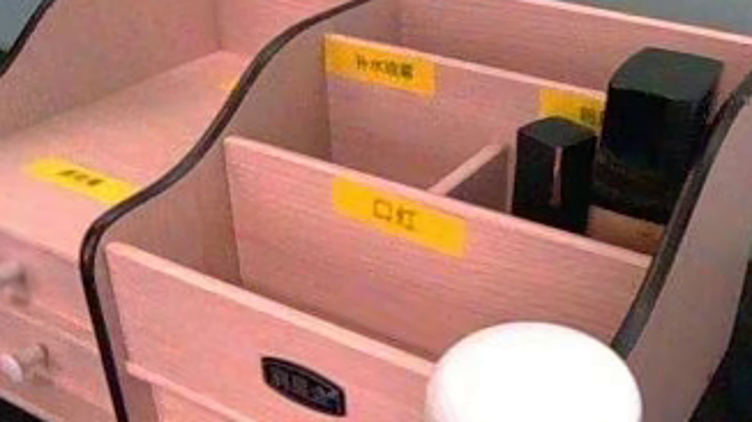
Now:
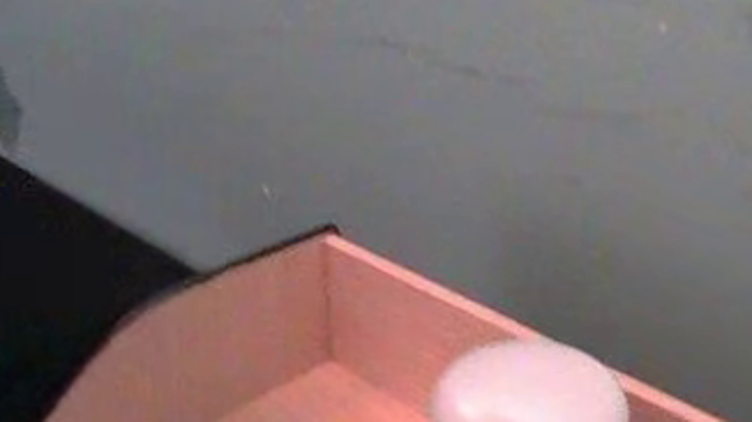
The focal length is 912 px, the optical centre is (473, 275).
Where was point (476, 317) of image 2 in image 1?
out of view
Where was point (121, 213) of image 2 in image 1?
out of view
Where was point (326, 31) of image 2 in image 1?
out of view
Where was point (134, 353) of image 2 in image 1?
[78, 10]
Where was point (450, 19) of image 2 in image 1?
out of view
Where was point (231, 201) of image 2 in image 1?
out of view
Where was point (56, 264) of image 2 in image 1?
out of view
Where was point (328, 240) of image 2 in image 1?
out of view
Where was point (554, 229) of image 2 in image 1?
out of view
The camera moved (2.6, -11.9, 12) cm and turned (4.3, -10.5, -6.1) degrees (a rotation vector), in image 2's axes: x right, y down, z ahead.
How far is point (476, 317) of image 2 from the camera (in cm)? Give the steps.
In image 1: out of view, so can't triangulate
Depth ≈ 28.9 cm
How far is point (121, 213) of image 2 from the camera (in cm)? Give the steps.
In image 1: out of view, so can't triangulate
Depth ≈ 65.1 cm
